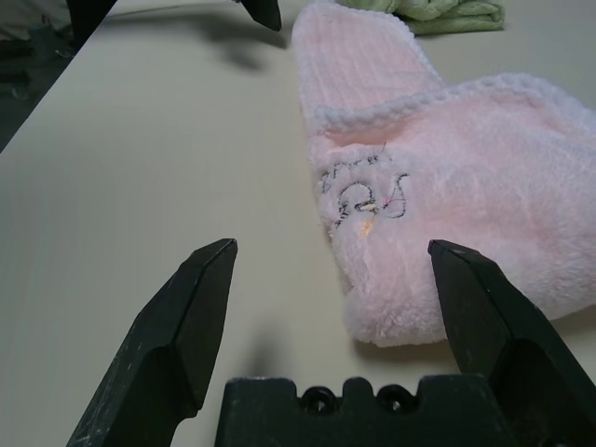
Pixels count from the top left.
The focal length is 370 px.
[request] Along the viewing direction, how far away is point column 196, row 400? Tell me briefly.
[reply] Roughly 8.6 centimeters.
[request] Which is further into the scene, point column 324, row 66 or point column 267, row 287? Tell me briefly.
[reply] That's point column 324, row 66.
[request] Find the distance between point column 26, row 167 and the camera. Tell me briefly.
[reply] Point column 26, row 167 sits about 21.3 centimeters away.
